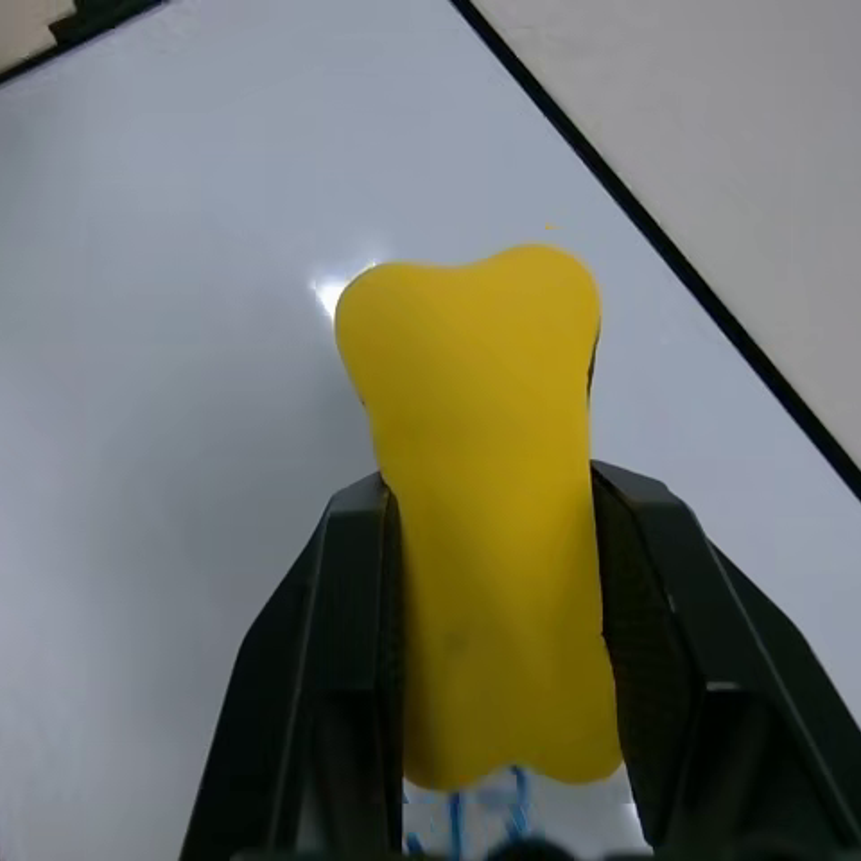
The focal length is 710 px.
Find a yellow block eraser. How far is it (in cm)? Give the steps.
Pixel: (487, 537)
Endpoints: (463, 265), (508, 767)
Apparent span = sqrt((508 - 463)**2 + (767 - 265)**2) = 504 px
Real span ~ 6.5 cm
Depth = focal length * real span / apparent span = 710 * 6.5 / 504 = 9.2 cm
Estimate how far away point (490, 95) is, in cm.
19.6
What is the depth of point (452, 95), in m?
0.196
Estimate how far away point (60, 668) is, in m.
0.162
